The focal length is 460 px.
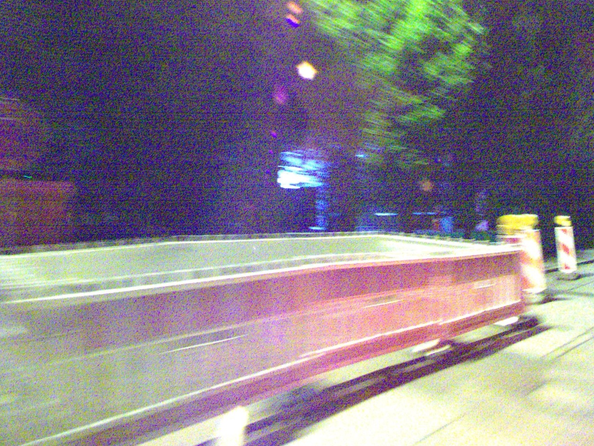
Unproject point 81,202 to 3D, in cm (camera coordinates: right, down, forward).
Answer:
(-2820, -259, 5749)

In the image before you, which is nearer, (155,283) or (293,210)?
(155,283)

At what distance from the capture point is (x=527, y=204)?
21.3 m

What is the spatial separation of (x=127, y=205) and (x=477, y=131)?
997 centimetres

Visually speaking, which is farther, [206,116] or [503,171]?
[503,171]

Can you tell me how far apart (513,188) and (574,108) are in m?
4.03

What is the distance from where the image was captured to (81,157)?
8610 mm

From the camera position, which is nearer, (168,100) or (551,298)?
(168,100)

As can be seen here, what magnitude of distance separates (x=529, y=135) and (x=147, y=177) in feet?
45.4

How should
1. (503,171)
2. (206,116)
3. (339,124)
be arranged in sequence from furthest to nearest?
(503,171), (339,124), (206,116)

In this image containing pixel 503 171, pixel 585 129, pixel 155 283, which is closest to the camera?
pixel 155 283

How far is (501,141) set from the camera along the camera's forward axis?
1475cm

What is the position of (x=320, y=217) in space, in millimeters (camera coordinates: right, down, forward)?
(659, -165, 13558)

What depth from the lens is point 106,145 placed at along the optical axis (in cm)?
830

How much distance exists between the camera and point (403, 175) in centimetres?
1125

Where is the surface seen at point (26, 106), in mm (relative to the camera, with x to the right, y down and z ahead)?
(-11851, -4901, 18909)

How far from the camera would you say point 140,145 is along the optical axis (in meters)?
7.23

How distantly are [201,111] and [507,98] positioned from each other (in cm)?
1035

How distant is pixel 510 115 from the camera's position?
1361 centimetres

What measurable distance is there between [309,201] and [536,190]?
996cm

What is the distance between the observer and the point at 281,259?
21.5 feet

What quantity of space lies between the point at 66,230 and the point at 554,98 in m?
19.7

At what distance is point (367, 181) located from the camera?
39.1 feet
